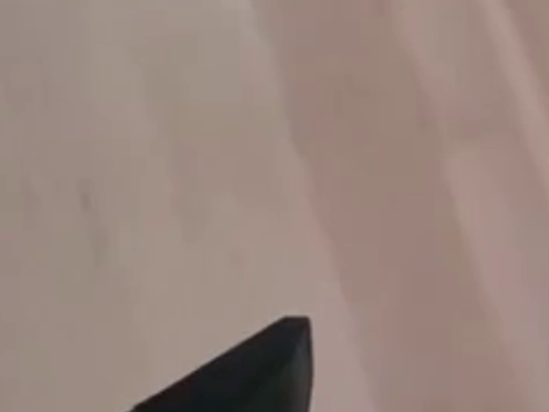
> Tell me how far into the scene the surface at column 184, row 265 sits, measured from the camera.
26 centimetres.
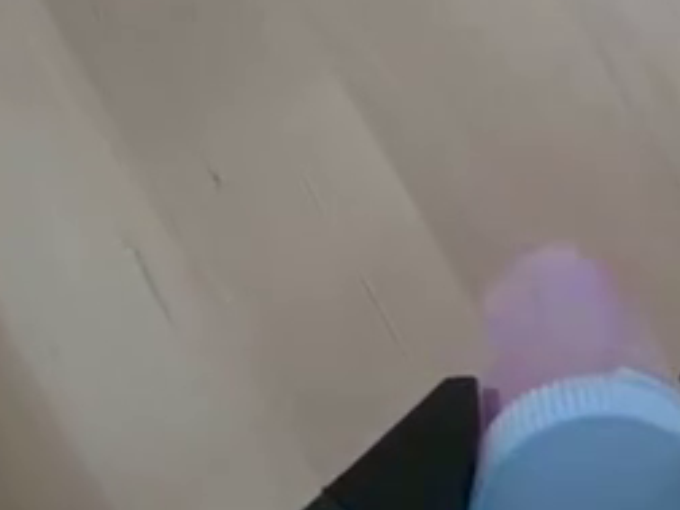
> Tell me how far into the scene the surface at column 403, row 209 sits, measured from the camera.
18 centimetres.
